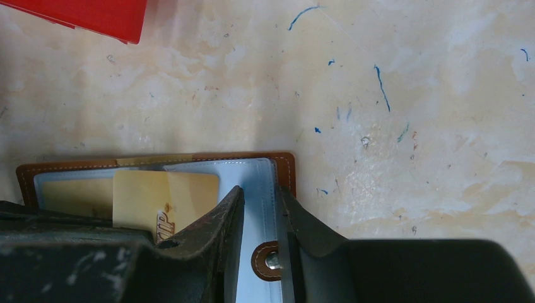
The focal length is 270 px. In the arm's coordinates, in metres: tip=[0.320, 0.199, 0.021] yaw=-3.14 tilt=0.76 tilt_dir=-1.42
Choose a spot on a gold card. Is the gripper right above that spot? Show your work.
Gold card: pixel (162, 199)
Spot straight below the gripper: (260, 189)
Offset right in the picture: about -0.053 m
Offset up in the picture: about -0.005 m
Picture right, in the arm's axes = (cos(yaw), sin(yaw)) = (cos(-3.14), sin(-3.14)) = (-1.000, -0.002)
Picture up, in the arm's axes = (-sin(yaw), cos(yaw)) = (0.002, -1.000)
Move = offset right * picture right + offset up * picture up = -0.053 * (-1.000, -0.002) + (-0.005) * (0.002, -1.000) = (0.053, 0.005) m
Target = tip + move = (0.320, 0.199) + (0.053, 0.005) = (0.373, 0.204) m
Length of the move = sqrt(0.053^2 + 0.005^2) = 0.053 m
Lined up (within 0.02 m)? 0.053 >= 0.02, so no
